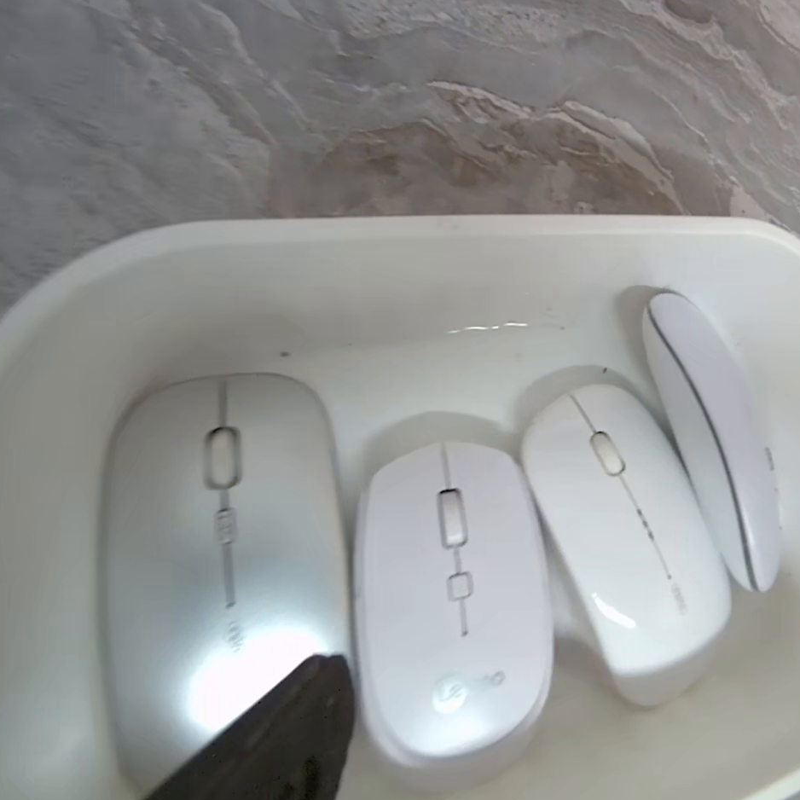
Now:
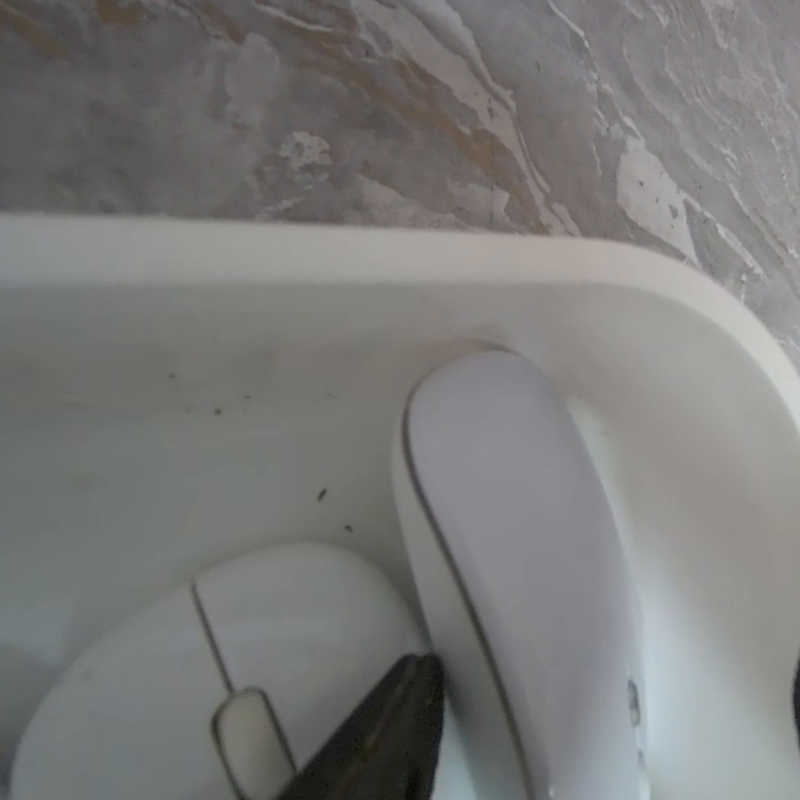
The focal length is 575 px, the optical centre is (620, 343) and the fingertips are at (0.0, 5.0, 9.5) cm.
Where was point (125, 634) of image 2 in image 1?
[546, 409]
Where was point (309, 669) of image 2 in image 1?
[620, 428]
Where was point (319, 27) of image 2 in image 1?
[585, 153]
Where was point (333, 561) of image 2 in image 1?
[619, 391]
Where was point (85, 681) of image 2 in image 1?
[541, 423]
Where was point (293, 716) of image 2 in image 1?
[619, 444]
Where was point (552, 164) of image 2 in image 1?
[694, 205]
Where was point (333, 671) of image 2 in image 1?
[629, 431]
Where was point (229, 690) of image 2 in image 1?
[593, 431]
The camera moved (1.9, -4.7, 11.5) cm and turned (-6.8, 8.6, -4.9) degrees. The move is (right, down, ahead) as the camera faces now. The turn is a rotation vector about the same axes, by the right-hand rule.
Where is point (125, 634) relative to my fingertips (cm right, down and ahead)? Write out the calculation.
Match in image 1: (546, 409)
Lens distortion: small
Corrected for the turn = (546, 409) rotated by (6.8, -8.6, 4.9) degrees = (454, 331)
Shift in x = 454 - 125 = 329 px
Pixels from centre = 454 - 620 = -166 px
Depth = (focal length * move right - pixels from centre * move ahead) / shift = (575 * 1.9 - (-166) * 11.5) / 329 = (1092.5 - (-1909)) / 329 = 3001.5 / 329 = 9.1 cm
Right of the camera ≈ -7.9 cm
Down from the camera ≈ 4.3 cm
Offset = (right, down, depth) - fingertips = (-7.9, 4.3, 9.1) - (0.0, 5.0, 9.5) = (-7.9, -0.7, -0.4) cm
Would closing now pinch that exact spot? no
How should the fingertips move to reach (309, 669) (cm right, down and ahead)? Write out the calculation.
Match in image 1: (620, 428)
Lens distortion: small
Corrected for the turn = (620, 428) rotated by (6.8, -8.6, 4.9) degrees = (529, 356)
Shift in y = 356 - 669 = -313 px
Pixels from centre = 356 - 343 = 13 px
Depth = (focal length * move down - pixels from centre * move ahead) / shift = (575 * (-4.7) - 13 * 11.5) / (-313) = (-2702.5 - 149.5) / (-313) = -2852 / (-313) = 9.1 cm
Right of the camera ≈ -4.9 cm
Down from the camera ≈ 4.8 cm
Offset = (right, down, depth) - fingertips = (-4.9, 4.8, 9.1) - (0.0, 5.0, 9.5) = (-4.9, -0.2, -0.4) cm
Would closing now pinch that exact spot? maybe
